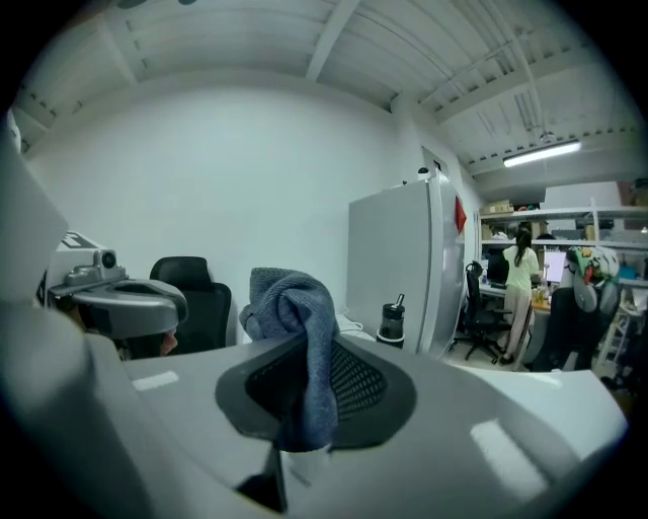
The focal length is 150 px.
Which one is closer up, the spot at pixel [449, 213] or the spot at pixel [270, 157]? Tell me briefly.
The spot at pixel [449, 213], it seems.
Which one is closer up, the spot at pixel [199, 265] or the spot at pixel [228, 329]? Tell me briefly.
The spot at pixel [199, 265], it seems.
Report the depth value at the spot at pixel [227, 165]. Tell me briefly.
Its depth is about 74 centimetres.
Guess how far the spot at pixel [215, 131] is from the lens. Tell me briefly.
The spot at pixel [215, 131] sits about 68 centimetres away.
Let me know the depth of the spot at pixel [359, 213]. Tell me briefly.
It's about 86 centimetres away.
